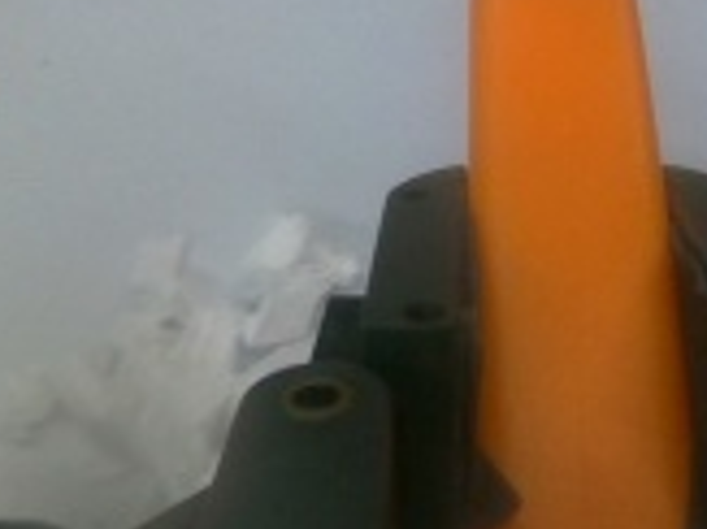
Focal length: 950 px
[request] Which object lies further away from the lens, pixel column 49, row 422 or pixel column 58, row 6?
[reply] pixel column 58, row 6
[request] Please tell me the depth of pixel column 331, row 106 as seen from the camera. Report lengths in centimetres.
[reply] 26.3 centimeters
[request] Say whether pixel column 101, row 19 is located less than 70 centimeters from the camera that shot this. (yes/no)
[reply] yes
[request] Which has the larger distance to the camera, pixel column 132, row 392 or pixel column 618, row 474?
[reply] pixel column 132, row 392
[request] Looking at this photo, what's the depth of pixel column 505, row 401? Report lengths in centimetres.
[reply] 8.5 centimeters
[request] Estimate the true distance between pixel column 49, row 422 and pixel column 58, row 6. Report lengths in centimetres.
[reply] 14.5 centimeters
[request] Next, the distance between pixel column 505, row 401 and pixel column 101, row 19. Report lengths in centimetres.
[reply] 25.0 centimeters
